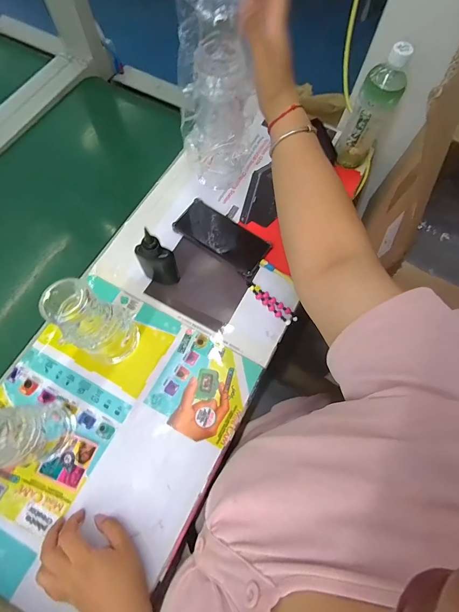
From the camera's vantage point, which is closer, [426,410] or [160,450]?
[426,410]

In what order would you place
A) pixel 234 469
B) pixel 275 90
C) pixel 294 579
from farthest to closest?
1. pixel 275 90
2. pixel 234 469
3. pixel 294 579

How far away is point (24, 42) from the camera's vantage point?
900 millimetres

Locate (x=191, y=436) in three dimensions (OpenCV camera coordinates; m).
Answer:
(-0.054, 0.187, 0.459)

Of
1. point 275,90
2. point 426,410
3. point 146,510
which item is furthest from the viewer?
point 146,510

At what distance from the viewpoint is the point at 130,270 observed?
20.90 inches

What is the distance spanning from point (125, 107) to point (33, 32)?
40.0 cm

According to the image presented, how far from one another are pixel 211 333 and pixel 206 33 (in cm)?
39.2

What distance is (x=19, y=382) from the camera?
0.471m

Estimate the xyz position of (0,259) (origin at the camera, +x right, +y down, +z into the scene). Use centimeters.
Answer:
(-57.3, -11.5, 80.3)

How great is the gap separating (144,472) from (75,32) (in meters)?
0.862

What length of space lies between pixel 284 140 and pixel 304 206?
0.089m

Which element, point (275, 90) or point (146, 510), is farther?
point (146, 510)

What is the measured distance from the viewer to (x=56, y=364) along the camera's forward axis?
485 millimetres

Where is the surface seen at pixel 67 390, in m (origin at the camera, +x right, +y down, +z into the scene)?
(-0.239, 0.125, 0.474)

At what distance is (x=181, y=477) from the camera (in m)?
0.442

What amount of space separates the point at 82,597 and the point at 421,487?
0.398 m

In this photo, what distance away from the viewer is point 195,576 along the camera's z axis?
0.926 ft

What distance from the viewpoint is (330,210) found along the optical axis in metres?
0.362

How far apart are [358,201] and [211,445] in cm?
66.4

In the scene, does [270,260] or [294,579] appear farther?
[270,260]

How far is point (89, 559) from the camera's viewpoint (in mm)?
366

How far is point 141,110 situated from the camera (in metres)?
0.809
